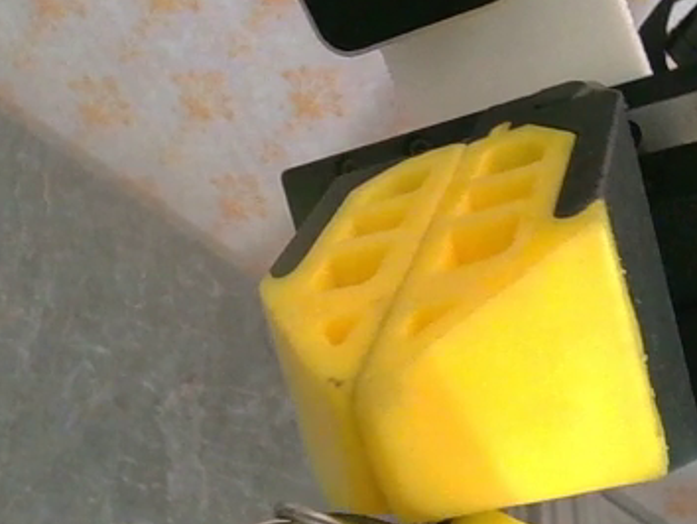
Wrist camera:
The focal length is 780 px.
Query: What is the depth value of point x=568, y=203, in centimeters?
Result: Approx. 9.1 centimeters
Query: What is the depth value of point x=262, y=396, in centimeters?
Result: Approx. 60.1 centimeters
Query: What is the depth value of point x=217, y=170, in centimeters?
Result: Approx. 70.2 centimeters
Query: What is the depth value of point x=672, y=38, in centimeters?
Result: Approx. 21.4 centimeters
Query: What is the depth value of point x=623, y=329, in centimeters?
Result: Approx. 8.6 centimeters
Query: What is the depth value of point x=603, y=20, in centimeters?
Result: Approx. 14.7 centimeters
